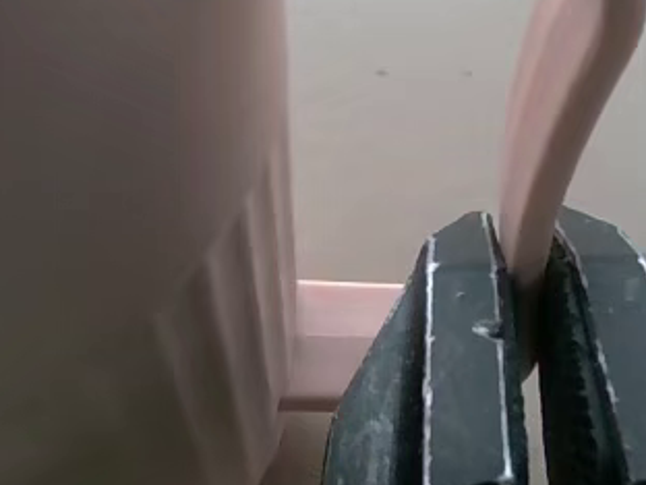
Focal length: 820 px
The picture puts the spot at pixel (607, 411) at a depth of 6.4cm.
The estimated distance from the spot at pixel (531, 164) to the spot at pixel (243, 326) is 3.6cm.
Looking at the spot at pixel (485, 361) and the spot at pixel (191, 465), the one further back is the spot at pixel (191, 465).
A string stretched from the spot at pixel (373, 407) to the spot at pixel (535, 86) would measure 3.0cm.
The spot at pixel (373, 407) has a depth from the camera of 6.7cm.
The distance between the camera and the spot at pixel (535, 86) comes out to 7.0cm.
